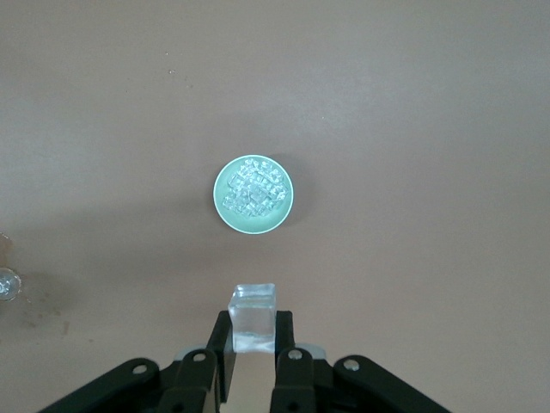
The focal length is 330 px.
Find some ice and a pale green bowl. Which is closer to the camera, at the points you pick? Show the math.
Ice: pixel (253, 305), depth: about 14.9 cm
Pale green bowl: pixel (254, 224), depth: about 58.4 cm
Comparison: 14.9 < 58.4
Closer: ice
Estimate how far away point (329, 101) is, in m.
0.58
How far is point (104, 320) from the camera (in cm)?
65.4
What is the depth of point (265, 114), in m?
0.58
